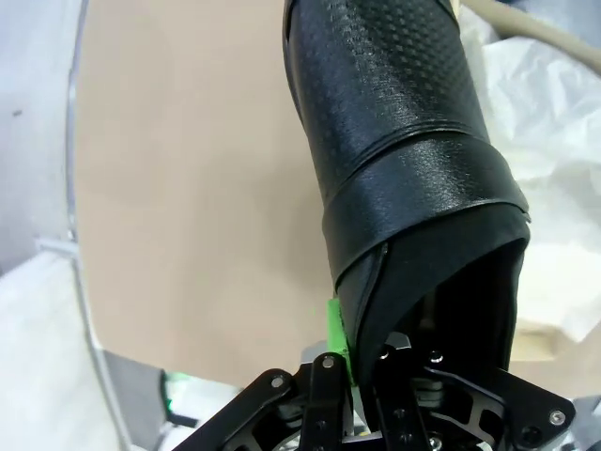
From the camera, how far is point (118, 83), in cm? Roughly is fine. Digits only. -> 37
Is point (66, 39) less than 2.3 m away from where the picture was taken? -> yes
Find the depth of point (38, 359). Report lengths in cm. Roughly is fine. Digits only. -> 119
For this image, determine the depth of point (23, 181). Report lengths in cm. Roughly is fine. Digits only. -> 145
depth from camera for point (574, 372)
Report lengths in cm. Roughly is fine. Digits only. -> 47
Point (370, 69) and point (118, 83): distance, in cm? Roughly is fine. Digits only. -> 40
